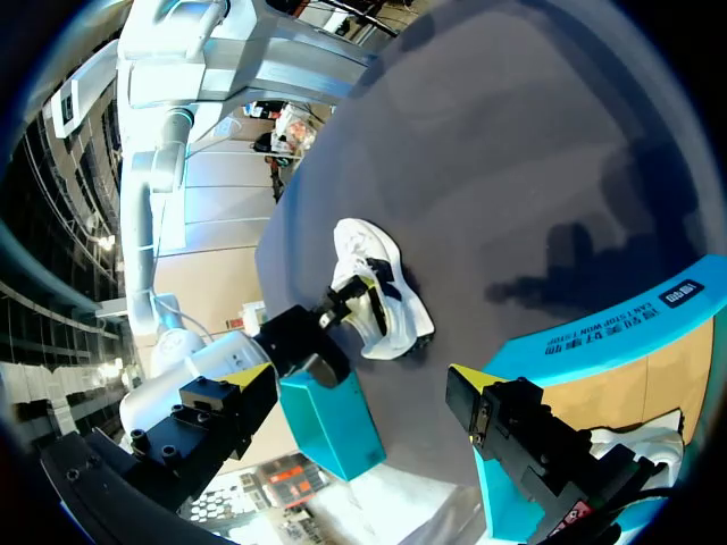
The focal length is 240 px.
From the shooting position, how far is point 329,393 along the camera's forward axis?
1.764 feet

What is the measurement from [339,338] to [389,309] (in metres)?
0.31

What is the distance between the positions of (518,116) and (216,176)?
9.634 ft

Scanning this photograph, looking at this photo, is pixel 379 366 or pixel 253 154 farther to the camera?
pixel 253 154

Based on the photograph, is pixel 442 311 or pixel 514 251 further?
pixel 442 311

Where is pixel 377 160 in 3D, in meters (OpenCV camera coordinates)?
(0.033, -0.238, 0.445)

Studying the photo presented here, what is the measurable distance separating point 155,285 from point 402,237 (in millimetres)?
2313

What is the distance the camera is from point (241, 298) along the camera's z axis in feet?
7.14

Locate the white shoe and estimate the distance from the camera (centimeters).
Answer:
(386,284), 40.2 centimeters

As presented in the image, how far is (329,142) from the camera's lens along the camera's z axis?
0.56 meters

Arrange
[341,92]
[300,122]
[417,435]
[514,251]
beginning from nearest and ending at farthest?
[514,251], [417,435], [341,92], [300,122]

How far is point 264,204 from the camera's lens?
102.10 inches

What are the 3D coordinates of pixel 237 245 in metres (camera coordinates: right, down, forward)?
(-1.279, -0.336, 2.243)

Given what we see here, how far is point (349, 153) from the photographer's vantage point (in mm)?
510

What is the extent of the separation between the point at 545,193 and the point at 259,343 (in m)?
0.40

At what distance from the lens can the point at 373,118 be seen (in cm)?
43.4

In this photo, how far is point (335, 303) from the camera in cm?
30.1

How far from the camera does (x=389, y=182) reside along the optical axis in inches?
17.01
